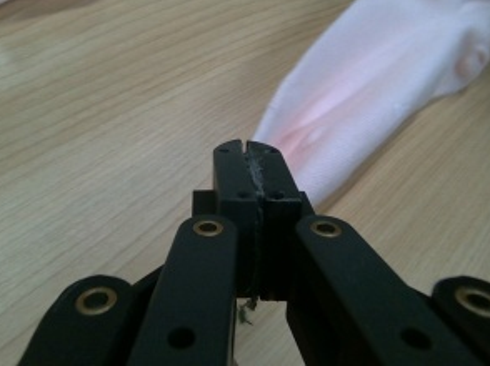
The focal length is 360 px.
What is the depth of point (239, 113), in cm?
15.6
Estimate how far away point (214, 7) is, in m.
0.184
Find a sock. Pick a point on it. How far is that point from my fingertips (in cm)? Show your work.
Where the fingertips would meet: pixel (239, 190), depth ≈ 11.4 cm
Sock: pixel (400, 52), depth ≈ 17.2 cm
Ahead = object depth - fingertip depth = 17.2 - 11.4 = 5.8 cm
Right of the fingertips ≈ 8.3 cm
Down from the fingertips ≈ -6.2 cm
Distance = √(ahead² + right² + down²) = √(5.8² + 8.3² + (-6.2)²) = 11.9 cm
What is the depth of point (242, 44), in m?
0.176
